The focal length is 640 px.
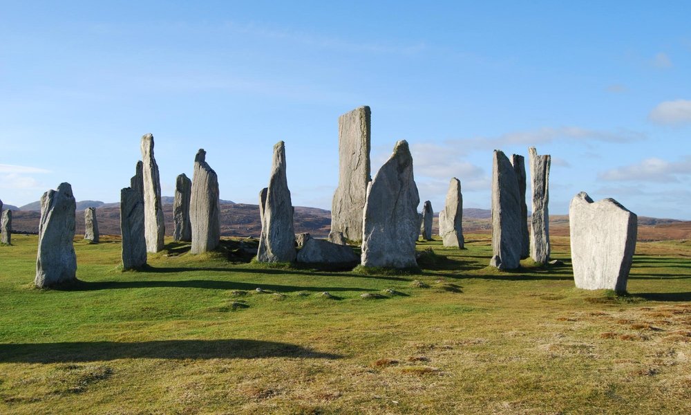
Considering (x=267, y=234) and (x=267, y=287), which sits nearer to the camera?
(x=267, y=287)

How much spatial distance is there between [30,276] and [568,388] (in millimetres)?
18570

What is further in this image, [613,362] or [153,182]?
[153,182]

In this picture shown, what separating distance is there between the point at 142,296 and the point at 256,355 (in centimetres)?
786

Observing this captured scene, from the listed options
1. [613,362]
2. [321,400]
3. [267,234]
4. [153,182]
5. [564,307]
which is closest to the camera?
[321,400]

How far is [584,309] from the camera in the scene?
15430 mm

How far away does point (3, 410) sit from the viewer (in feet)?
27.2

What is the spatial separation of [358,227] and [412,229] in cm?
921

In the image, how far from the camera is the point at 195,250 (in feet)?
88.5

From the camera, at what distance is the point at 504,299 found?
18.2 meters

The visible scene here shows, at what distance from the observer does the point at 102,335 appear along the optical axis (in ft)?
42.1

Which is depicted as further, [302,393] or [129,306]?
[129,306]

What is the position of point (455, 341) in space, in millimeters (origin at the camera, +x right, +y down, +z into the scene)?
(1989, 2428, 11539)

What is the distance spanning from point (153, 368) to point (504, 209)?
53.8 ft

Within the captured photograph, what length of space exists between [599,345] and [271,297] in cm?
907

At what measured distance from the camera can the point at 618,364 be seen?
952 cm

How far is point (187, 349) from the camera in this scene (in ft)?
37.2

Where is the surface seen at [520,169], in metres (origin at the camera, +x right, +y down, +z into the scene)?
(7.90, -1.70, 28.64)

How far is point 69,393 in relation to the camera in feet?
29.4

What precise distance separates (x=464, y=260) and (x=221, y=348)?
18.2 meters

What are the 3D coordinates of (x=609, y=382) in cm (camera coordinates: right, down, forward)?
(357, 236, 860)

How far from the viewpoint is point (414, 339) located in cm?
1185

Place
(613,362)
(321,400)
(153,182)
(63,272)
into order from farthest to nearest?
(153,182) > (63,272) > (613,362) > (321,400)
